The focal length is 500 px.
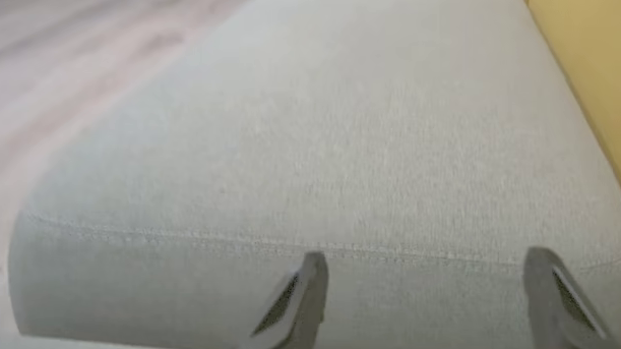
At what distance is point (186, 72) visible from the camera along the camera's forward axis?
0.623 meters

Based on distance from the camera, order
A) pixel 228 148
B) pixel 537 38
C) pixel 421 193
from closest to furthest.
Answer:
pixel 421 193, pixel 228 148, pixel 537 38

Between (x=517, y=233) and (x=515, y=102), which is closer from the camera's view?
(x=517, y=233)

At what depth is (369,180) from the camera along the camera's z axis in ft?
1.377

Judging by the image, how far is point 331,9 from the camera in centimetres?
80.8

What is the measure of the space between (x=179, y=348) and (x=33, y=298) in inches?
5.02

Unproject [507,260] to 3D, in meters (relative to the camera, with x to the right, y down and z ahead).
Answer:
(0.149, 0.065, 0.359)

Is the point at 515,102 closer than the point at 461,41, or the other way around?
the point at 515,102

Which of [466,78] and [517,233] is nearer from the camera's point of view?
[517,233]

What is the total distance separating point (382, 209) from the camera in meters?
0.397

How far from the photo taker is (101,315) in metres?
0.428

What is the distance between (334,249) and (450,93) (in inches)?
10.21

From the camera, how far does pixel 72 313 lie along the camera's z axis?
0.435 m

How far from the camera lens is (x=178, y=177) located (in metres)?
0.445

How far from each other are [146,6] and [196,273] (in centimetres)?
202.8

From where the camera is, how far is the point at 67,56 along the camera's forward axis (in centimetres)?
174.0

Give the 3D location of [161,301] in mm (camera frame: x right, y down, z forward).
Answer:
(-114, 100, 414)

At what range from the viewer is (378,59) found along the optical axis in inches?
24.60

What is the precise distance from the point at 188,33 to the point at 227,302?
1678 millimetres

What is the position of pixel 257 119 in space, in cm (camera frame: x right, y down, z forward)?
(-4.7, -5.1, 50.3)

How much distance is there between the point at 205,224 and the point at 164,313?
7.8cm

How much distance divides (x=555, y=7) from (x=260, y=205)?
30.58 inches

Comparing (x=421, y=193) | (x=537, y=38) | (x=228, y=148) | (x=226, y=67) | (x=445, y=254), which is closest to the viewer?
(x=445, y=254)
